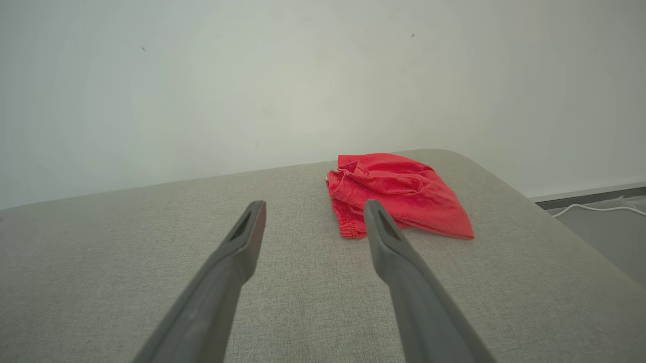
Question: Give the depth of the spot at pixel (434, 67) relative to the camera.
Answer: approximately 54.9cm

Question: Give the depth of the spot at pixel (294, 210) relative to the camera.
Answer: approximately 32.8cm

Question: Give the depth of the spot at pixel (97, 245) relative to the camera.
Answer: approximately 30.5cm

